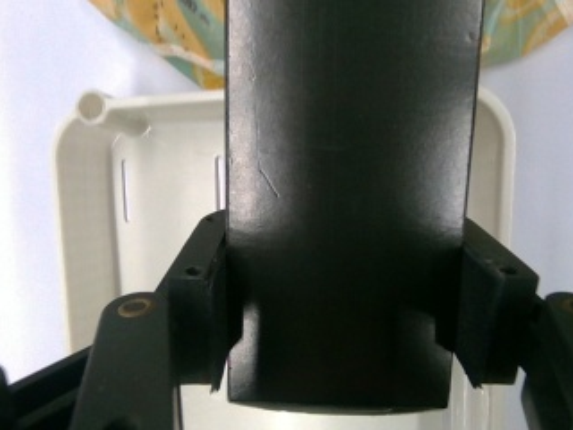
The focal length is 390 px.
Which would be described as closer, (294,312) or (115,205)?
(294,312)

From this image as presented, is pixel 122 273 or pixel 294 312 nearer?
pixel 294 312

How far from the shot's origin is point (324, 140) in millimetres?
80

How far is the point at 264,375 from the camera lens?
8.7cm

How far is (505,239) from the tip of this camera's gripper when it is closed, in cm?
9.4

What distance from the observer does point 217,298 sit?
0.256 feet

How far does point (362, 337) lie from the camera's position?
8.4 centimetres

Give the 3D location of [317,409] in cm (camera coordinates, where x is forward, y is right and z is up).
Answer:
(8.9, 0.7, -4.5)

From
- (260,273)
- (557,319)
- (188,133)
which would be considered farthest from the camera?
(188,133)

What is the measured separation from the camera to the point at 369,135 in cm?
7.9

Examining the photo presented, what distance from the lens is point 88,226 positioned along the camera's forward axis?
205mm

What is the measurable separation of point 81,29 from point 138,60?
0.125 ft

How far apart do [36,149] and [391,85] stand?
0.224 metres

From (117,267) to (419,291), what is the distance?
0.189 metres

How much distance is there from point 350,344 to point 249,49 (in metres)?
0.066

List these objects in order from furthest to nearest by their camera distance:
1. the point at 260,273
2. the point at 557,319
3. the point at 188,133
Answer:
the point at 188,133, the point at 260,273, the point at 557,319

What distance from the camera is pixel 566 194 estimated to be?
18.7cm

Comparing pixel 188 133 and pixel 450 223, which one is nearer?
pixel 450 223

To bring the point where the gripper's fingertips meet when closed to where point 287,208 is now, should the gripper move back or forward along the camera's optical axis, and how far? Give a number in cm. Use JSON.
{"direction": "back", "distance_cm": 3.1}

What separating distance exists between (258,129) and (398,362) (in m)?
0.059

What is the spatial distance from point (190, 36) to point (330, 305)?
11.8 cm

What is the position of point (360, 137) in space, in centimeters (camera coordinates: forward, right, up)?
(7.9, 1.5, 1.6)

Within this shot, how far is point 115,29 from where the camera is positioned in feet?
0.698

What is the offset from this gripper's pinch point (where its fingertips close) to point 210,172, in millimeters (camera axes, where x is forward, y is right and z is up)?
(97, -52, 30)

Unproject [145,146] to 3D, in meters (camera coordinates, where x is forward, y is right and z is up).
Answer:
(0.214, -0.077, 0.038)

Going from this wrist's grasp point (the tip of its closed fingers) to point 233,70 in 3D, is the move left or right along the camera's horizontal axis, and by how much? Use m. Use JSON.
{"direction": "left", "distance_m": 0.022}

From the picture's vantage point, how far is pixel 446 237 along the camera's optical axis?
8.1 cm
